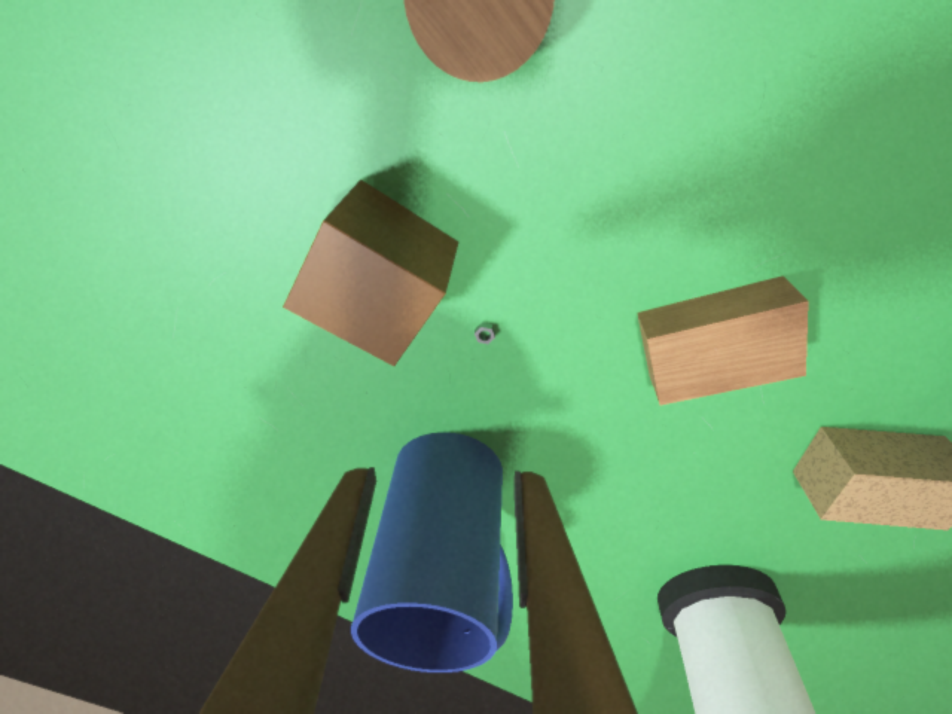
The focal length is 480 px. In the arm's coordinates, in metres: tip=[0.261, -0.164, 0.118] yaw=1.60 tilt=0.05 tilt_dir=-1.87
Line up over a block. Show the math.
Block: at (374, 274)
Going straight down, the gripper lands at: (477, 270)
Gap right in the picture ≈ -0.035 m
Gap up in the picture ≈ 0.022 m
Picture right, in the arm's axes = (cos(yaw), sin(yaw)) = (cos(1.60), sin(1.60)) = (-0.029, 1.000)
Picture up, in the arm's axes = (-sin(yaw), cos(yaw)) = (-1.000, -0.029)
Move = gap right × picture right + gap up × picture up = -0.035 × (-0.029, 1.000) + 0.022 × (-1.000, -0.029) = (-0.021, -0.036) m
Goal = tip + move = (0.261, -0.164) + (-0.021, -0.036) = (0.240, -0.200) m
Length of the move = √((-0.021)² + (-0.036)²) = 0.042 m
Lined up already (within 0.02 m)? 0.042 ≥ 0.02, so no
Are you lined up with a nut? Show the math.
Nut: at (485, 338)
Going straight down, the gripper lands at: (477, 270)
Gap right in the picture ≈ 0.006 m
Gap up in the picture ≈ -0.037 m
Picture right, in the arm's axes = (cos(yaw), sin(yaw)) = (cos(1.60), sin(1.60)) = (-0.029, 1.000)
Picture up, in the arm's axes = (-sin(yaw), cos(yaw)) = (-1.000, -0.029)
Move = gap right × picture right + gap up × picture up = 0.006 × (-0.029, 1.000) + (-0.037) × (-1.000, -0.029) = (0.037, 0.007) m
Goal = tip + move = (0.261, -0.164) + (0.037, 0.007) = (0.298, -0.157) m
Length of the move = √(0.037² + 0.007²) = 0.038 m
Lined up (within 0.02 m)? 0.038 ≥ 0.02, so no
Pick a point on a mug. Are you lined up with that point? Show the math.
Mug: at (438, 561)
Going straight down, the gripper lands at: (477, 270)
Gap right in the picture ≈ -0.011 m
Gap up in the picture ≈ -0.112 m
Picture right, in the arm's axes = (cos(yaw), sin(yaw)) = (cos(1.60), sin(1.60)) = (-0.029, 1.000)
Picture up, in the arm's axes = (-sin(yaw), cos(yaw)) = (-1.000, -0.029)
Move = gap right × picture right + gap up × picture up = -0.011 × (-0.029, 1.000) + (-0.112) × (-1.000, -0.029) = (0.112, -0.008) m
Goal = tip + move = (0.261, -0.164) + (0.112, -0.008) = (0.373, -0.172) m
Length of the move = √(0.112² + (-0.008)²) = 0.112 m
Lined up (within 0.02 m)? 0.112 ≥ 0.02, so no
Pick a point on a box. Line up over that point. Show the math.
Box: at (878, 478)
Going straight down, the gripper lands at: (477, 270)
Gap right in the picture ≈ 0.210 m
Gap up in the picture ≈ -0.090 m
Picture right, in the arm's axes = (cos(yaw), sin(yaw)) = (cos(1.60), sin(1.60)) = (-0.029, 1.000)
Picture up, in the arm's axes = (-sin(yaw), cos(yaw)) = (-1.000, -0.029)
Move = gap right × picture right + gap up × picture up = 0.210 × (-0.029, 1.000) + (-0.090) × (-1.000, -0.029) = (0.084, 0.213) m
Goal = tip + move = (0.261, -0.164) + (0.084, 0.213) = (0.345, 0.049) m
Length of the move = √(0.084² + 0.213²) = 0.229 m
Lined up already (within 0.02 m)? 0.229 ≥ 0.02, so no
